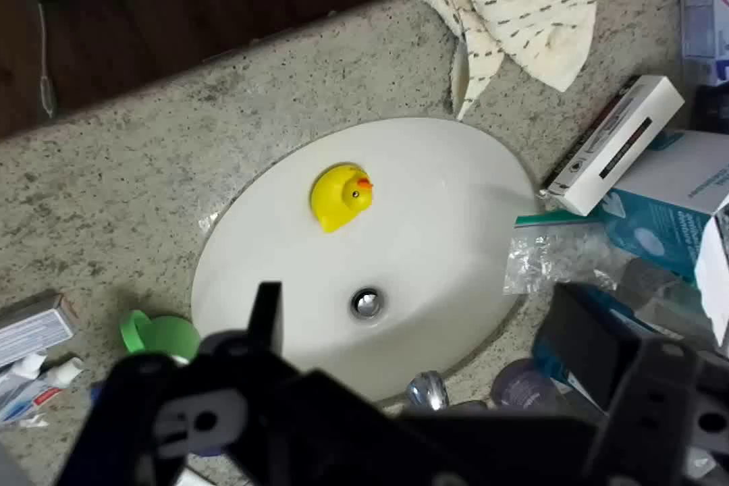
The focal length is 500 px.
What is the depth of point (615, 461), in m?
0.07
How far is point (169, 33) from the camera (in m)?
1.19
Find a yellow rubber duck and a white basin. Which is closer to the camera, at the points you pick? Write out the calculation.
Yellow rubber duck: pixel (340, 198), depth ≈ 52.5 cm
White basin: pixel (421, 247), depth ≈ 59.1 cm
Depths: 52.5 < 59.1
Closer: yellow rubber duck
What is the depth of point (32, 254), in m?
0.46
